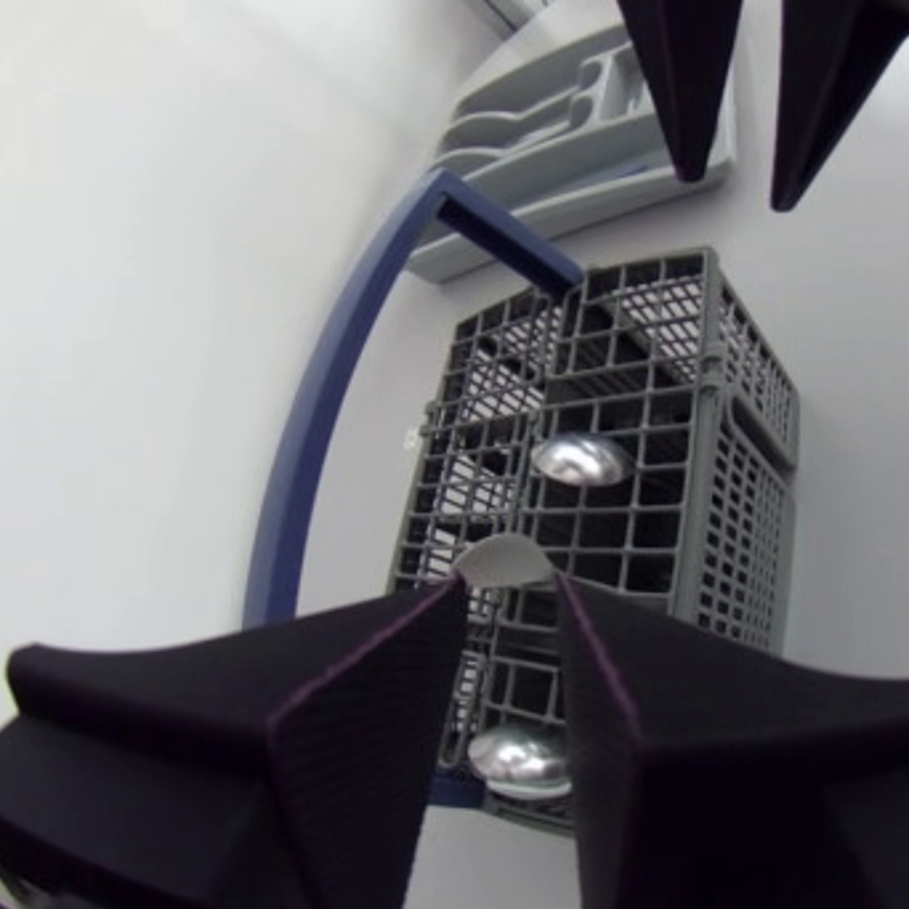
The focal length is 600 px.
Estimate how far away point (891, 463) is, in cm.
25.6
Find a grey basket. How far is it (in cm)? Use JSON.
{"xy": [633, 362], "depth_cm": 23.6}
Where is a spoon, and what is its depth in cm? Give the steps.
Position in the image: (580, 461)
Edge pixels: (532, 459), (631, 459)
Span in pixels = 631 - 532 = 99 px
Physical span ≈ 3.3 cm
Depth = focal length · physical span / span in pixels = 600 · 3.3 / 99 = 20.0 cm
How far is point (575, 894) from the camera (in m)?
0.26
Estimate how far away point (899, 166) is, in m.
0.31
